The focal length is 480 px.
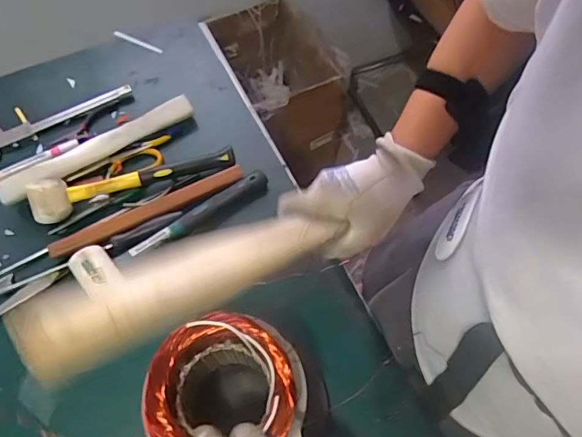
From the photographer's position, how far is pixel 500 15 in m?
0.370

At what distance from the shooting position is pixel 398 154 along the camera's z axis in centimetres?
44.0

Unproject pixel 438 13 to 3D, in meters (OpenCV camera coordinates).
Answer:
(0.436, -0.604, 1.412)

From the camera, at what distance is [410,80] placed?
1.981 m

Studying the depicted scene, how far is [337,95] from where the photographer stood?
1.343 meters

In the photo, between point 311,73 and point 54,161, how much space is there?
87.6 centimetres

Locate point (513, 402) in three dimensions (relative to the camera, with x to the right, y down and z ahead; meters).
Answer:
(0.165, 0.137, 0.355)

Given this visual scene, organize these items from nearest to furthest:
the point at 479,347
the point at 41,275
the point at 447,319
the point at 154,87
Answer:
the point at 479,347
the point at 447,319
the point at 41,275
the point at 154,87

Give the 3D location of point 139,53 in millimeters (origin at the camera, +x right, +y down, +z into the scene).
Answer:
(-261, -285, 825)

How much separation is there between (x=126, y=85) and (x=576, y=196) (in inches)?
28.07

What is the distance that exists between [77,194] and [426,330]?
0.493m

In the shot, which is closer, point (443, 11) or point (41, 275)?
point (41, 275)

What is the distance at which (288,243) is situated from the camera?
1.300 ft

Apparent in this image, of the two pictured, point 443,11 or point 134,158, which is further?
point 443,11

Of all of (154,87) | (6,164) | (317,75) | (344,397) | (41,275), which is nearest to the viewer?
(344,397)

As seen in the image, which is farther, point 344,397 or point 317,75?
point 317,75

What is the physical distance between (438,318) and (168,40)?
0.677 metres

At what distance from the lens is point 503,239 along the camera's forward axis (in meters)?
0.290

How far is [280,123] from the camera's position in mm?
1246

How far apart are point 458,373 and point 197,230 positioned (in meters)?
0.393

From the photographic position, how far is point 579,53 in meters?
0.230

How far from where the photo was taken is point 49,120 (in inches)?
29.72

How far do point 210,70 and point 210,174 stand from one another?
8.52 inches
